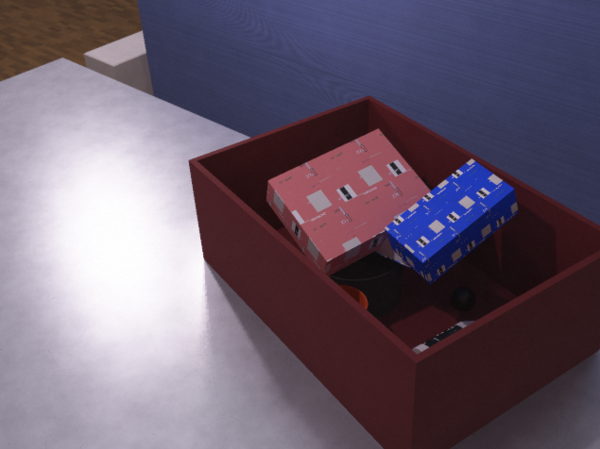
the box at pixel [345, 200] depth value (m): 1.2
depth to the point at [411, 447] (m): 1.0
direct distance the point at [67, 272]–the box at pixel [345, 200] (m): 0.6
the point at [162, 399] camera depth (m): 1.2
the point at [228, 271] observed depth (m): 1.4
